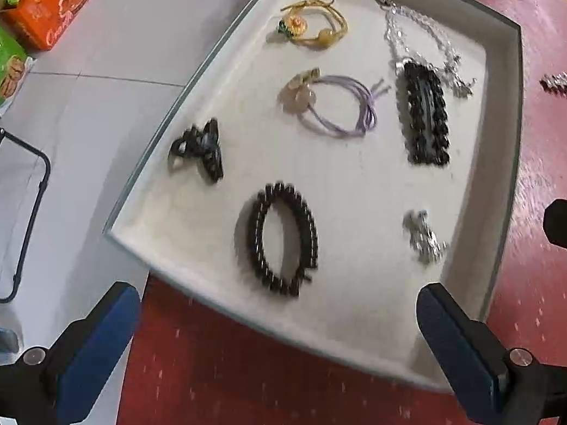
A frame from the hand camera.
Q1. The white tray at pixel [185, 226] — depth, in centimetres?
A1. Approx. 19.9 cm

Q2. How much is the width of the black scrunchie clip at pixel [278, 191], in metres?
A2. Approx. 0.039 m

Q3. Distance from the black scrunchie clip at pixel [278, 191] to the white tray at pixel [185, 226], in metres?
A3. Approx. 0.061 m

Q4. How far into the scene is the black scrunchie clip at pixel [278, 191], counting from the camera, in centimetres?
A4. Approx. 19.5 cm

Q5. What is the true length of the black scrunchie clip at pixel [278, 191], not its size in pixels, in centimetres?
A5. Approx. 6.5 cm

